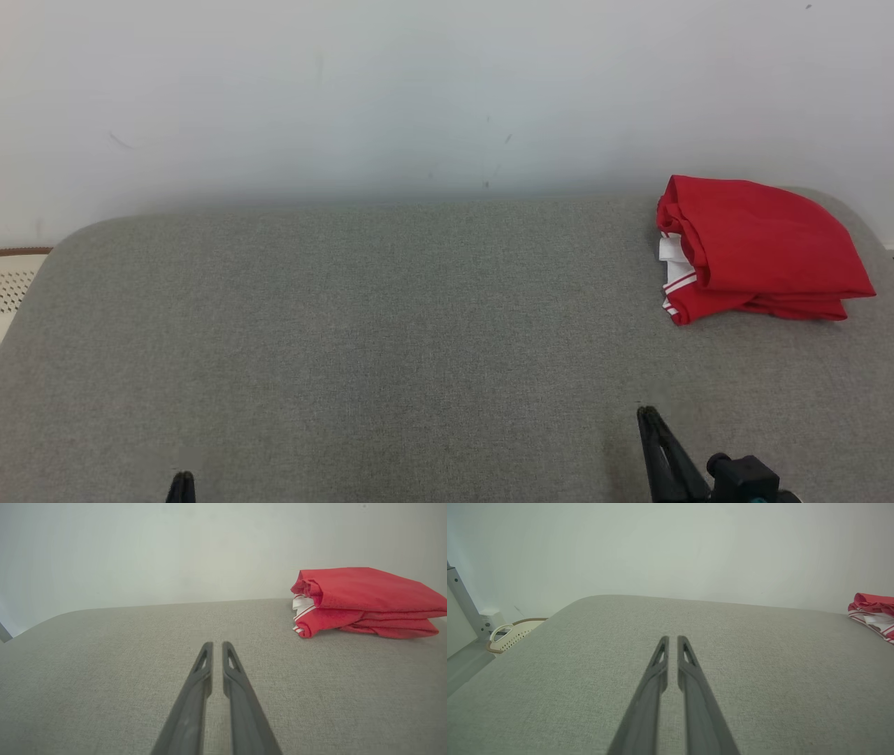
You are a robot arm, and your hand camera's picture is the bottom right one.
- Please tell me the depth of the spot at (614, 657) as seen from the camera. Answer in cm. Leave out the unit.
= 25
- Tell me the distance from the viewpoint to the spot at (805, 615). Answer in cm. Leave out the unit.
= 41
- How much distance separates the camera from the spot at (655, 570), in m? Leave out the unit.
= 0.59
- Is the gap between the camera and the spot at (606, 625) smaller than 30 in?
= Yes.
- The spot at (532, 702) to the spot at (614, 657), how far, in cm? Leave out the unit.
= 11
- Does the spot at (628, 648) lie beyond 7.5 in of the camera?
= Yes.
